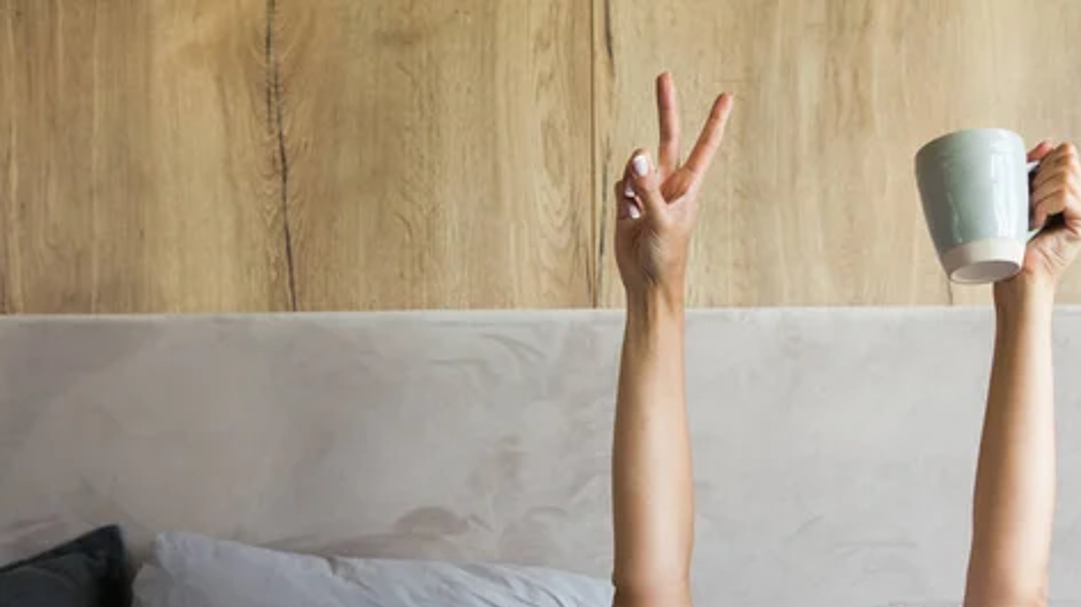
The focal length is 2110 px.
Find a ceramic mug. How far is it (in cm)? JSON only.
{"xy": [976, 202], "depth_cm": 153.9}
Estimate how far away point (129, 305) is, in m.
2.134
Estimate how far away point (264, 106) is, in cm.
212.9
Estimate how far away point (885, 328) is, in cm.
204.6
